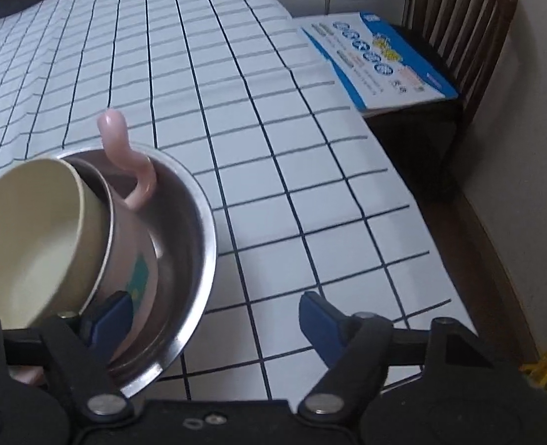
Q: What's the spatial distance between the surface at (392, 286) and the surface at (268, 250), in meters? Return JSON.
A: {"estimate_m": 0.089}
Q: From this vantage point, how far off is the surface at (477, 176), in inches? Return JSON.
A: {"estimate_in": 39.3}
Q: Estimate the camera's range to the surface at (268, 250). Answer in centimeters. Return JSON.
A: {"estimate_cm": 25.4}
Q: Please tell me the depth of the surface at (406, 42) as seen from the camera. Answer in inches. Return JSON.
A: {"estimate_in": 35.6}
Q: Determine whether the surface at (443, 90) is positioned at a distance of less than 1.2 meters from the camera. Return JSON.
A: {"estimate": true}
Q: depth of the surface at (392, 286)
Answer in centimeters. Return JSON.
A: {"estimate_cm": 23.7}
